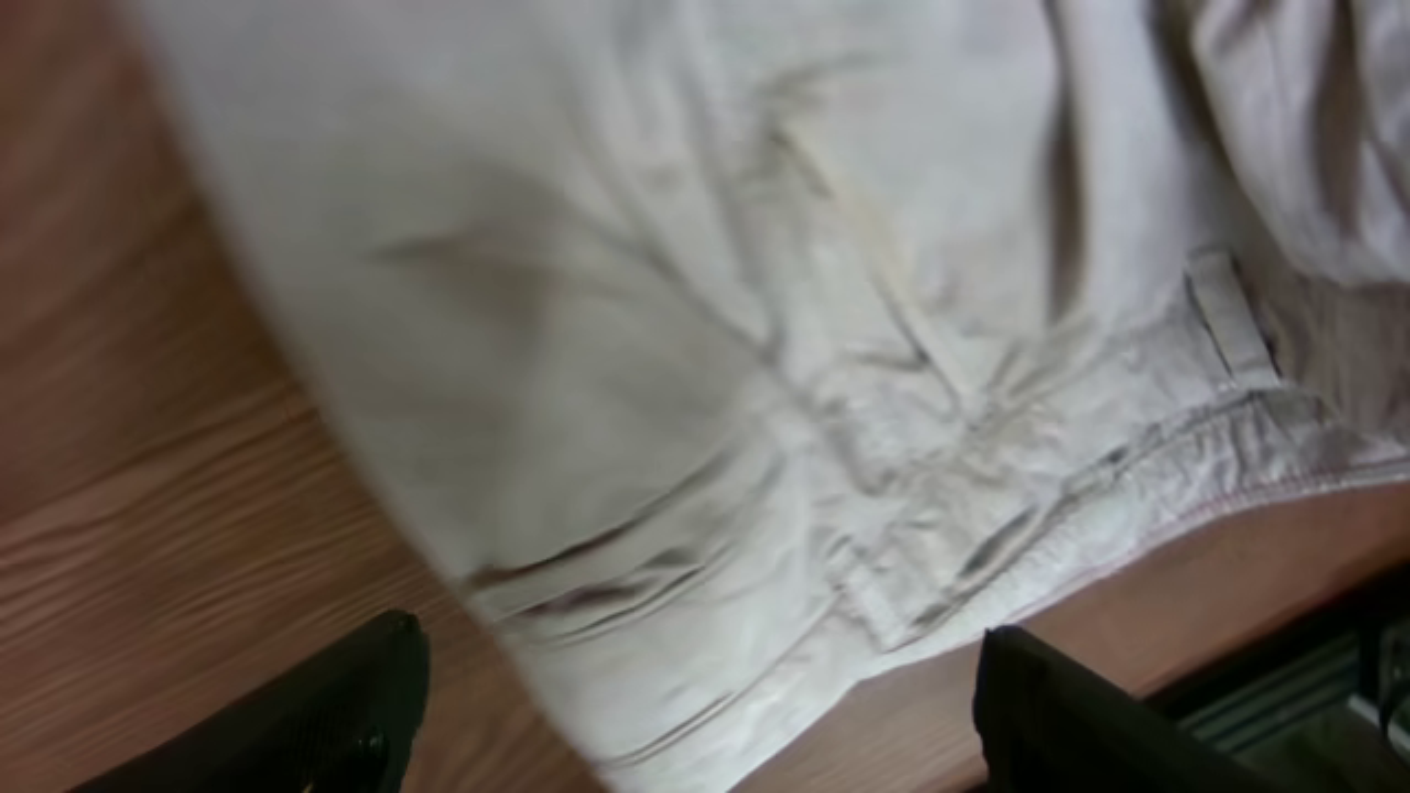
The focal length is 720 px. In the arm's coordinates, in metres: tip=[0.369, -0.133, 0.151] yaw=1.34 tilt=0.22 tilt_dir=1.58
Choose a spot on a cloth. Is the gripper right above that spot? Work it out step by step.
Cloth: at (816, 309)
Where the gripper would land: (605, 315)
Gap right in the picture ≈ 0.072 m
Gap up in the picture ≈ -0.001 m
Picture right, in the arm's axes = (cos(yaw), sin(yaw)) = (cos(1.34), sin(1.34)) = (0.229, 0.973)
Picture up, in the arm's axes = (-sin(yaw), cos(yaw)) = (-0.973, 0.229)
Move = gap right · picture right + gap up · picture up = 0.072 · (0.229, 0.973) + (-0.001) · (-0.973, 0.229) = (0.017, 0.070) m
Target = tip + move = (0.369, -0.133) + (0.017, 0.070) = (0.386, -0.063) m
Distance to move = √(0.017² + 0.070²) = 0.072 m
Lined up (within 0.02 m)? 0.072 ≥ 0.02, so no
